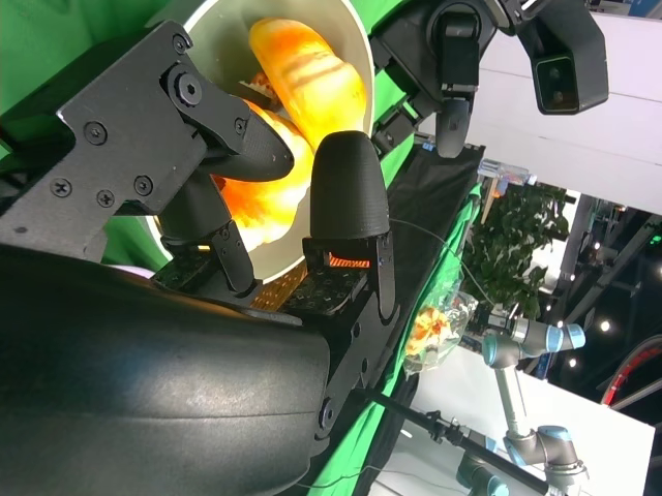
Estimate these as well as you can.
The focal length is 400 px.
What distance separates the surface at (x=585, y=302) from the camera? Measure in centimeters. The estimated depth of the surface at (x=585, y=302) from the camera is 577 centimeters.
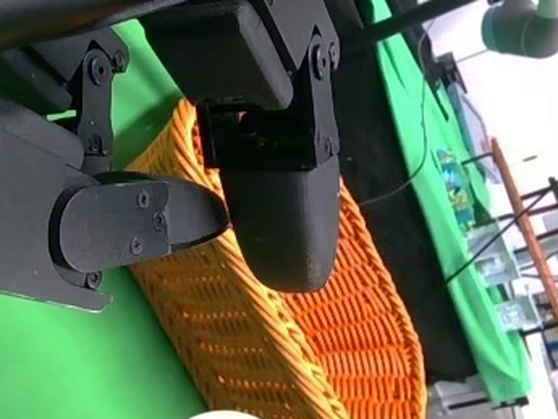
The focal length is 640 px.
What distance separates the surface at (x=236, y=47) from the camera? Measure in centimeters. The estimated depth of the surface at (x=236, y=47) from the camera is 11 centimeters.
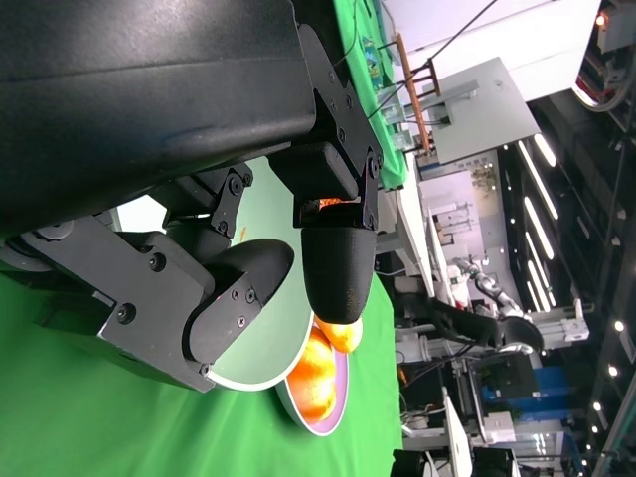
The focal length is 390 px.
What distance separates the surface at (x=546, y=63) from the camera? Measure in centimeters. The estimated depth of the surface at (x=546, y=63) from the camera is 224 centimeters.
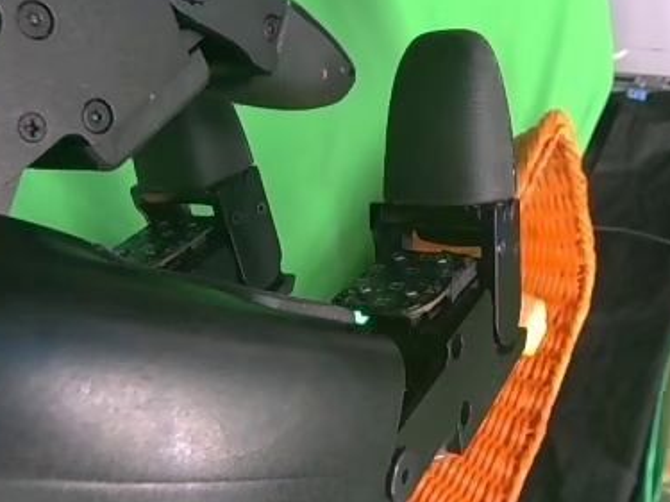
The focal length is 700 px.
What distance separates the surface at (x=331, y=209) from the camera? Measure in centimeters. The estimated depth of the surface at (x=331, y=209) from the camera is 38 centimeters.
